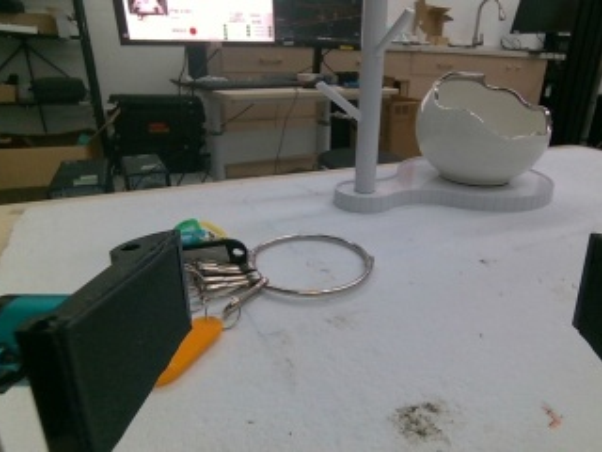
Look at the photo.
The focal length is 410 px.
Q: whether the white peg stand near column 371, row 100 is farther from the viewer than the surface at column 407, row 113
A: Nope
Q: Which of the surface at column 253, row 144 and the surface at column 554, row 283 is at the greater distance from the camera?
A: surface at column 253, row 144
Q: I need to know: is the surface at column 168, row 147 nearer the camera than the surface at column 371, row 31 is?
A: Nope
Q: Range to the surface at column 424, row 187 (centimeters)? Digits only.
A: 40
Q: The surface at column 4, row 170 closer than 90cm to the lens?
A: Nope
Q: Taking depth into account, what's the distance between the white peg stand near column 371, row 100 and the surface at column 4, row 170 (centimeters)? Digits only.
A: 205
